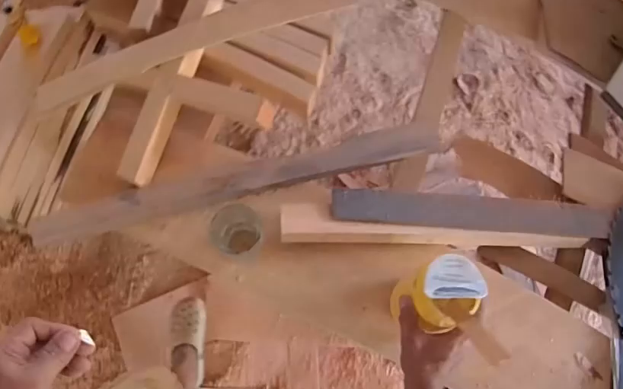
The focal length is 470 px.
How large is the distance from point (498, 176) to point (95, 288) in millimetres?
1274

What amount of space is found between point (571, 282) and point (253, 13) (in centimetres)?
74.0

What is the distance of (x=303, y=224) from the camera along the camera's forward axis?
70.8cm

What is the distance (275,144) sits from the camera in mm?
1624

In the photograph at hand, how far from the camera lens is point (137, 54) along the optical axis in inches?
27.94

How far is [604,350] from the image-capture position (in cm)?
70.1

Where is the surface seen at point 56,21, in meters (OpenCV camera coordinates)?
(-0.735, -0.565, 1.218)

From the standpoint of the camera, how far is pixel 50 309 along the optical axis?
142.6 cm

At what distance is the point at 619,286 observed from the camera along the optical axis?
2.376 feet

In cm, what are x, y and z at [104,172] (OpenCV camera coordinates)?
(-35.2, -4.4, 75.3)

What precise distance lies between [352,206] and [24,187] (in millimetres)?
1122

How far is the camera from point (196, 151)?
767 mm

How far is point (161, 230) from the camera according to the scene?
726 millimetres

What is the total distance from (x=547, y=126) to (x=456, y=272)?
1.396m

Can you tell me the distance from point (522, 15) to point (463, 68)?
0.828 metres

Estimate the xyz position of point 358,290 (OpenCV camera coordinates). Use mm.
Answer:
(75, 145, 719)

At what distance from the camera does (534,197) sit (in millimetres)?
777
